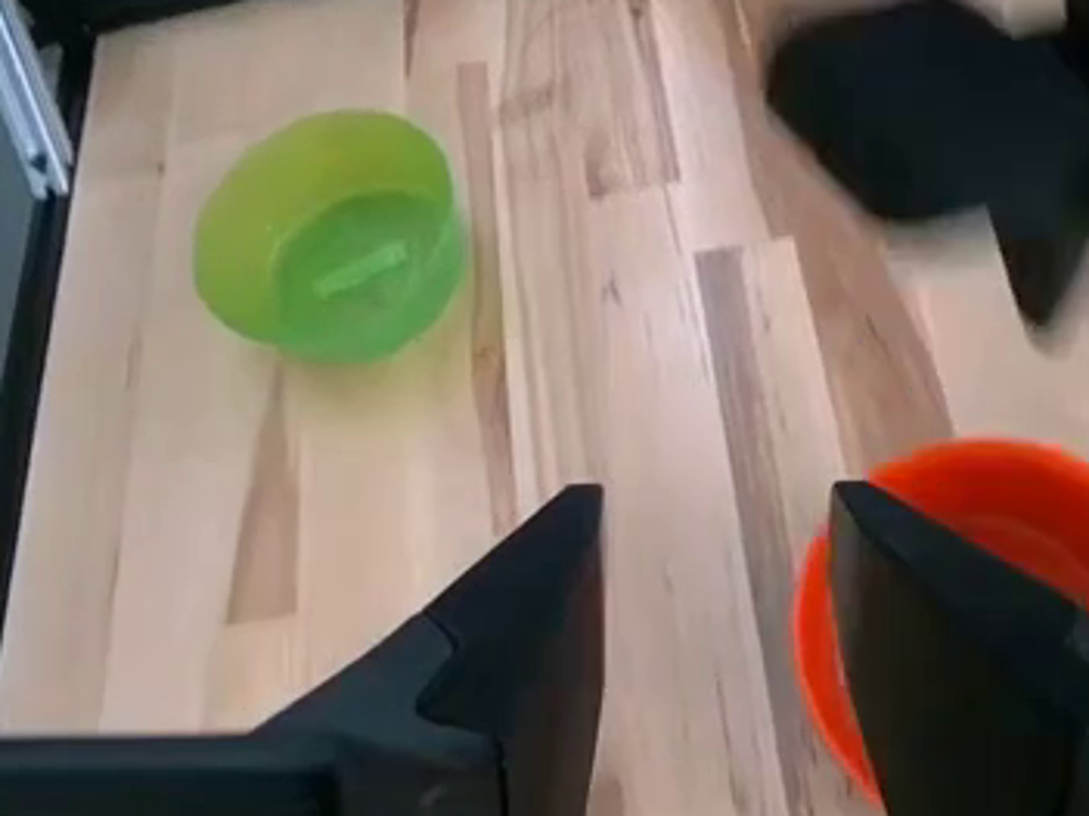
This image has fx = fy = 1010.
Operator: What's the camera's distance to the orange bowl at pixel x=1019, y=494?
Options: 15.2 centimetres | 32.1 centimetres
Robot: 32.1 centimetres
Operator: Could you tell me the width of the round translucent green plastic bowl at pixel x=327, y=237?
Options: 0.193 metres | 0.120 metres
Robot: 0.120 metres
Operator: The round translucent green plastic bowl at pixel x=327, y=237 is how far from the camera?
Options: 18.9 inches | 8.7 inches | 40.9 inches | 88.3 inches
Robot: 18.9 inches
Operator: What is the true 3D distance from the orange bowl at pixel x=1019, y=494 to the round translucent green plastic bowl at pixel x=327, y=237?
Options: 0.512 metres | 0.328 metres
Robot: 0.328 metres
